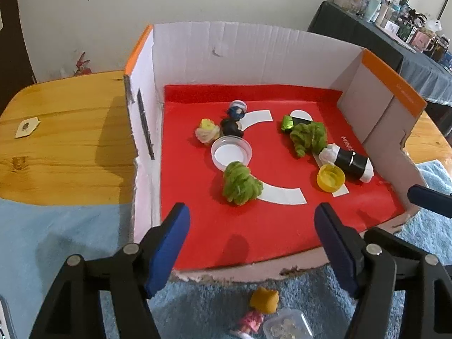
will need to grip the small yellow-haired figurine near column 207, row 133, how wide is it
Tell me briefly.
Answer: The small yellow-haired figurine near column 207, row 133 measures 2.4 cm across.
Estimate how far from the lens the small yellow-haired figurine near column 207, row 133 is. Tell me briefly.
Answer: The depth of the small yellow-haired figurine near column 207, row 133 is 21.8 cm.
